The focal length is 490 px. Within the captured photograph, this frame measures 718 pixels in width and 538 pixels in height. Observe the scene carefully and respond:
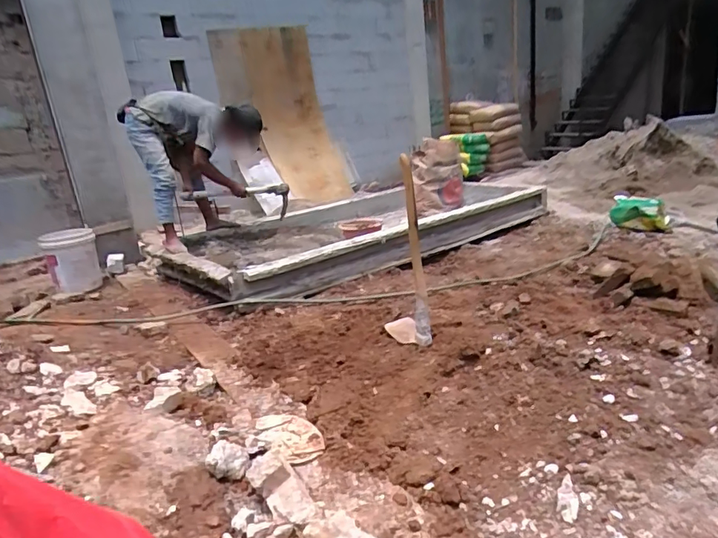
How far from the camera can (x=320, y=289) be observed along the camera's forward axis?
256.2cm

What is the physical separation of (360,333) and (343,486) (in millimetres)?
934

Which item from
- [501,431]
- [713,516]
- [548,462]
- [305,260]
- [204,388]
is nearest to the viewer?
[713,516]

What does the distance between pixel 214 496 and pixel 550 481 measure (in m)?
0.776

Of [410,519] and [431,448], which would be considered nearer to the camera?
[410,519]

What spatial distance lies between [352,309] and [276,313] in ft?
1.165

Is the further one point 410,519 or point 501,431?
point 501,431

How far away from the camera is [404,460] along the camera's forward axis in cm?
126.1

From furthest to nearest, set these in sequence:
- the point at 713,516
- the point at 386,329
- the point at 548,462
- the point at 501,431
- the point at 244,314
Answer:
1. the point at 244,314
2. the point at 386,329
3. the point at 501,431
4. the point at 548,462
5. the point at 713,516

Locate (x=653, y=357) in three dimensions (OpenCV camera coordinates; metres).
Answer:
(0.904, 0.272, 1.517)

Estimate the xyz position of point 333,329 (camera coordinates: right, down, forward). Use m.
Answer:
(-0.108, 0.254, 2.077)

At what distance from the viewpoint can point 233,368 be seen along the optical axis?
6.006ft

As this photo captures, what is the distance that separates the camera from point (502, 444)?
1.293 metres

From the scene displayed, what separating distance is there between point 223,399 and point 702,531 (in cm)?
134.1

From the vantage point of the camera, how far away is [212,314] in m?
2.324

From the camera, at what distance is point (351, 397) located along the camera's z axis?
61.54 inches

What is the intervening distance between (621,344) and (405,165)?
0.938m

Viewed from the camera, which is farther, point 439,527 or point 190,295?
point 190,295

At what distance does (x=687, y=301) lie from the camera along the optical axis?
6.886ft

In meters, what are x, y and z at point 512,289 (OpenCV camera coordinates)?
(0.761, 0.101, 2.439)

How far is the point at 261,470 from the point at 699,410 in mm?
1166

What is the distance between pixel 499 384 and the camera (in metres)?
1.503

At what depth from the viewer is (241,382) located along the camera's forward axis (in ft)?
5.715
